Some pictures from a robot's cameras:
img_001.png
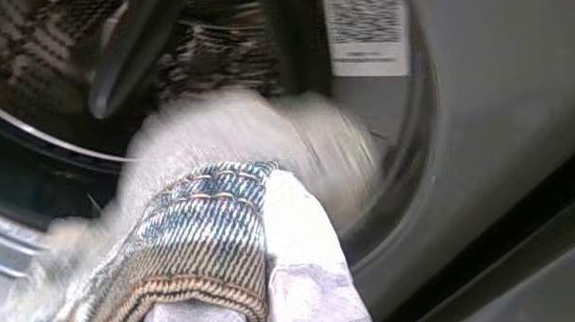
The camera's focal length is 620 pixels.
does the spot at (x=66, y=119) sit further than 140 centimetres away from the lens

No.

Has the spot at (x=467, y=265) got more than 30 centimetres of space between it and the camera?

Yes.

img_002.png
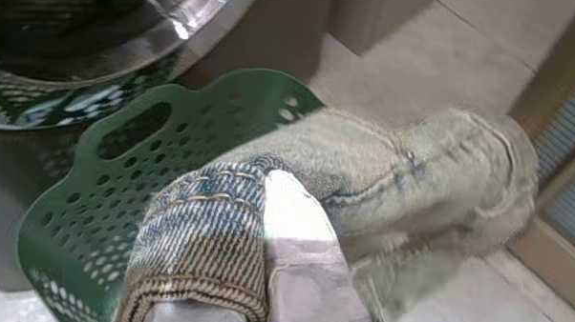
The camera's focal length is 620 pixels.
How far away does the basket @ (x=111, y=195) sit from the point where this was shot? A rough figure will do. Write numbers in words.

Seventy-four centimetres.

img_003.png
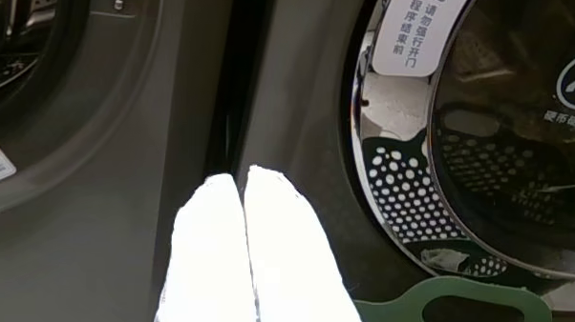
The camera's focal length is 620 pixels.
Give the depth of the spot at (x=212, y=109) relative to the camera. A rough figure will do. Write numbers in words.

Sixty-two centimetres.

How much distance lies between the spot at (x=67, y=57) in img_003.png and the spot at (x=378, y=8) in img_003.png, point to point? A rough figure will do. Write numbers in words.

Twenty-eight centimetres.

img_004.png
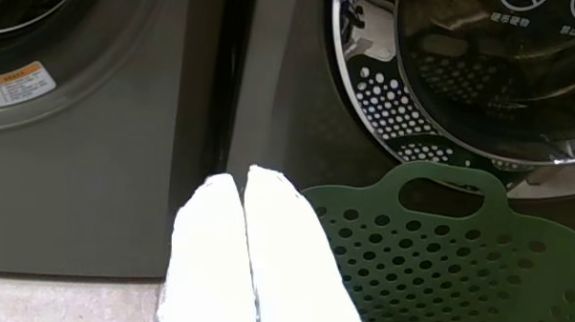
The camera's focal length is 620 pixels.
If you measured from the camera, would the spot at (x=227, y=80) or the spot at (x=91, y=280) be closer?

The spot at (x=227, y=80).

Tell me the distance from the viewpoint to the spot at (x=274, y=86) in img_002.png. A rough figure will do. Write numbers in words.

Seventy-eight centimetres.

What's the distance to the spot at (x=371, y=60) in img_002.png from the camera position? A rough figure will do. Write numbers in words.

One hundred eighteen centimetres.

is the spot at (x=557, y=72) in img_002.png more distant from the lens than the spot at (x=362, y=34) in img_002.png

No.

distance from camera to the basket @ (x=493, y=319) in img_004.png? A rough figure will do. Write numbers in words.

Ninety-two centimetres.

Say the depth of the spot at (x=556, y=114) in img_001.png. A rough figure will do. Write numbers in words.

Thirty-four centimetres.

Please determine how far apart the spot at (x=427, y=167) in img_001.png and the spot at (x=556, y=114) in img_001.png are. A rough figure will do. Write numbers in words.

Eight centimetres.

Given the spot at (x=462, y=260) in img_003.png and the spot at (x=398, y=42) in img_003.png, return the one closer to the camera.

The spot at (x=398, y=42) in img_003.png.

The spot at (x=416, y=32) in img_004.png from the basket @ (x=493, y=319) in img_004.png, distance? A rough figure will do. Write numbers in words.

Forty-four centimetres.

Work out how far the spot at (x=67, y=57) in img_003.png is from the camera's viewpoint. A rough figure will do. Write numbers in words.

Fifty-seven centimetres.

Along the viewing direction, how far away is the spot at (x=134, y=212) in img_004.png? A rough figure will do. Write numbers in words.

Eighty-eight centimetres.

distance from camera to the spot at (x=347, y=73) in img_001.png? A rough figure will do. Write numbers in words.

Thirty-nine centimetres.

